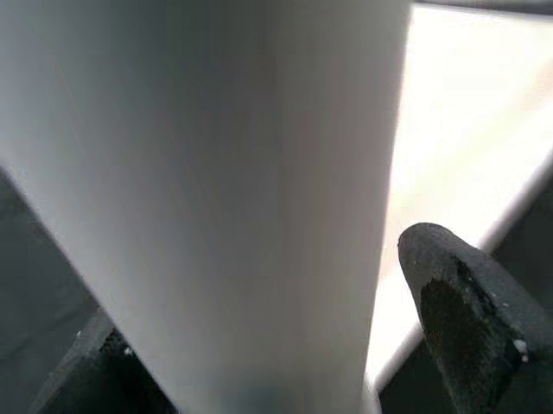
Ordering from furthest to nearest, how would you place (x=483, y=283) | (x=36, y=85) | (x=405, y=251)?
(x=405, y=251)
(x=483, y=283)
(x=36, y=85)

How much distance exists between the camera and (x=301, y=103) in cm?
4.2

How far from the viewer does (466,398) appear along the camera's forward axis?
6.4 centimetres

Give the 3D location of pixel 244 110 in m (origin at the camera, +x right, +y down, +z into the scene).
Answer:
(-0.004, -0.011, 0.041)

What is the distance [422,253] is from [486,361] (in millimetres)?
25

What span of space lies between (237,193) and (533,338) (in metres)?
0.053

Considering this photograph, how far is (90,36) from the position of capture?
0.032 metres

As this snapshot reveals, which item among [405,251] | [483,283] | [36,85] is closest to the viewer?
[36,85]

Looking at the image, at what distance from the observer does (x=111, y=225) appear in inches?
1.89

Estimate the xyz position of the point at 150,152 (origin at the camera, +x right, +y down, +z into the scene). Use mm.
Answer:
(-16, -7, 45)

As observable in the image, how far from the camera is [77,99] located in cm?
4.3

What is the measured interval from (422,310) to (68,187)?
0.249 feet

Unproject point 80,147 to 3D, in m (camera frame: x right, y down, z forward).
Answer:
(-0.027, -0.008, 0.048)

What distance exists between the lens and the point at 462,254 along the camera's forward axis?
74mm

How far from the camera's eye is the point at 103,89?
41 mm

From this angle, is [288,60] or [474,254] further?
[474,254]

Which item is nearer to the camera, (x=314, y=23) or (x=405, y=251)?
(x=314, y=23)

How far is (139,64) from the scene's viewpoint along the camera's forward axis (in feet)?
0.124

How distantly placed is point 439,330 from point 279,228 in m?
0.053

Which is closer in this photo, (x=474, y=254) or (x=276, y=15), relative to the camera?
(x=276, y=15)

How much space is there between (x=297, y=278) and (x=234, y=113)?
0.025 metres

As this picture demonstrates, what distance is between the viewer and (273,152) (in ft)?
0.140
